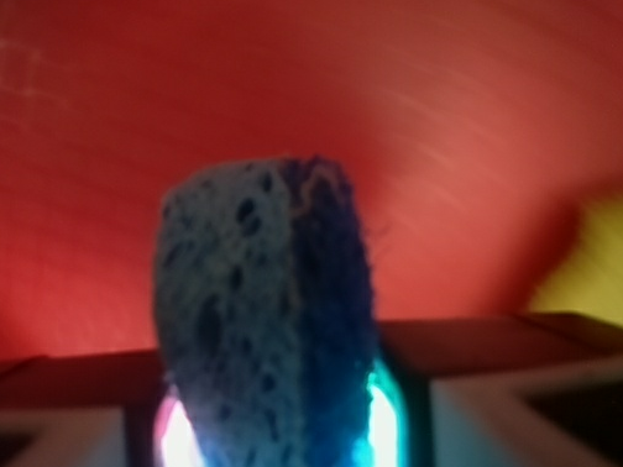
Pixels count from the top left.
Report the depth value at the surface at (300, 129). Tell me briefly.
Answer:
It's about 8.2 cm away.
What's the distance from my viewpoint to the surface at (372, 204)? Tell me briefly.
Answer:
Roughly 8.9 cm from the viewpoint.
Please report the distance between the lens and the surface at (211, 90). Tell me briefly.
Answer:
Somewhere near 7.8 cm.
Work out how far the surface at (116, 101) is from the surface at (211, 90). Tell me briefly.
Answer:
That's roughly 2.0 cm.
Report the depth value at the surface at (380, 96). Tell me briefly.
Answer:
Somewhere near 7.9 cm.
